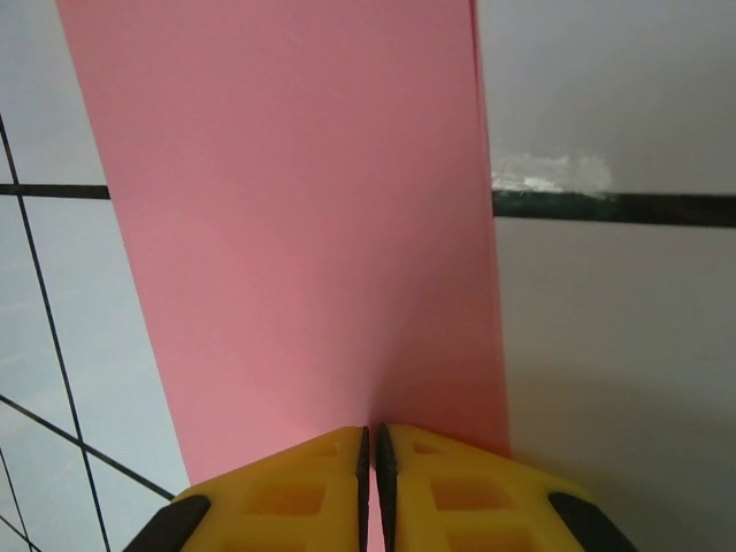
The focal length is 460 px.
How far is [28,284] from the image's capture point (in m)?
0.167

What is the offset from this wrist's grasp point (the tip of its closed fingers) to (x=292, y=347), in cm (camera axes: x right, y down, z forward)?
(-1.9, -2.0, 0.7)

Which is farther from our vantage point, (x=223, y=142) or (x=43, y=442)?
(x=43, y=442)

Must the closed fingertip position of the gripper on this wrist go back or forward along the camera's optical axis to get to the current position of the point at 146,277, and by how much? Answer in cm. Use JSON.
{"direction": "forward", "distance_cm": 3.1}

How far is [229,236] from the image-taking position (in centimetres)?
10.2

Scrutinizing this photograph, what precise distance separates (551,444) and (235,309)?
0.238 feet

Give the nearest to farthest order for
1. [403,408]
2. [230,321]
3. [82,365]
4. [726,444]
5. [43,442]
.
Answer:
[726,444] < [403,408] < [230,321] < [82,365] < [43,442]

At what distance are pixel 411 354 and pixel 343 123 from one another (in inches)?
1.69

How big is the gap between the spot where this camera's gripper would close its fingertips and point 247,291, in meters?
0.045

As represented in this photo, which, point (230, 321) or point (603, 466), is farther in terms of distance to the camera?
point (230, 321)

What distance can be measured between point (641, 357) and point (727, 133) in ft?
0.098

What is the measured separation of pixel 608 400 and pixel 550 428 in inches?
0.42

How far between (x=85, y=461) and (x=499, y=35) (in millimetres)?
210

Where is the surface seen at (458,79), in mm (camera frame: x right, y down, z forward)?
(13, -30, 66)

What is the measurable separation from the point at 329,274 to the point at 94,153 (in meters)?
0.081

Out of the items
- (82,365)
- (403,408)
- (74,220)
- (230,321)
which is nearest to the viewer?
(403,408)

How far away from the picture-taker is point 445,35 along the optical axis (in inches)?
2.59

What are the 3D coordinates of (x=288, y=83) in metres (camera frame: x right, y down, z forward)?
(-0.014, -0.036, 0.082)

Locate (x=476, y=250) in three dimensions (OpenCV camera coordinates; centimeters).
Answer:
(1.7, -0.5, 7.2)

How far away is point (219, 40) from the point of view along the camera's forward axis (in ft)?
0.290

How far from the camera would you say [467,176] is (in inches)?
2.74

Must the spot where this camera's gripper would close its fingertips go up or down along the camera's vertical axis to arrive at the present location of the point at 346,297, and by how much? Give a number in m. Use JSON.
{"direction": "up", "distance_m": 0.031}

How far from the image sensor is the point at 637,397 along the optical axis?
0.065 metres

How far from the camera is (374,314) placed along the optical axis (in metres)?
0.086

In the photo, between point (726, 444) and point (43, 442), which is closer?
point (726, 444)

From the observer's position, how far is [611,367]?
6.6 cm

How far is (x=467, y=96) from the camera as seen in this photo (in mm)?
66
